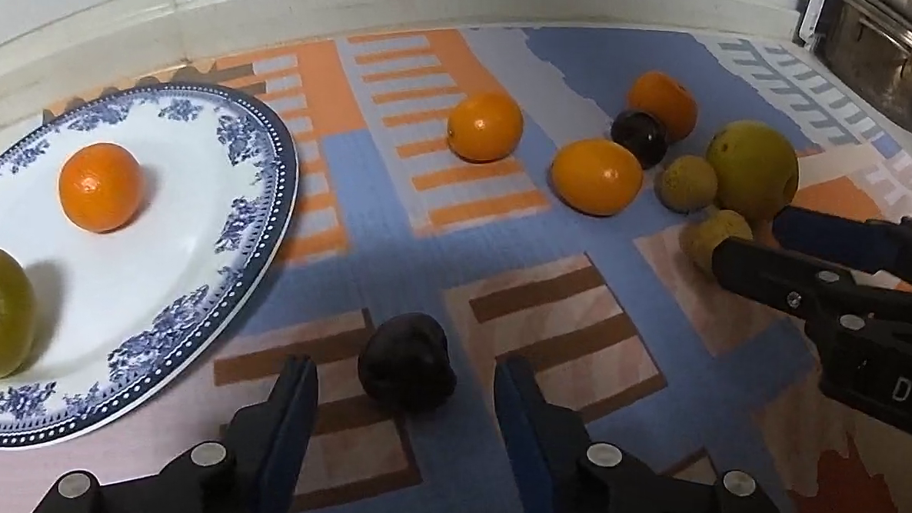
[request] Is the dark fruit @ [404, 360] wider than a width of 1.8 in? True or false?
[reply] false
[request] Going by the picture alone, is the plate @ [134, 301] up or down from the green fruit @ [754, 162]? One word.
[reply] down
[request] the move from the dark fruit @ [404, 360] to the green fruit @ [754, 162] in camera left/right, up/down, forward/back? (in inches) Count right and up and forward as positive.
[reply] (6.0, 2.6, 1.6)
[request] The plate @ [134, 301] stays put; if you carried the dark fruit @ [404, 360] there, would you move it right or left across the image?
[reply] left
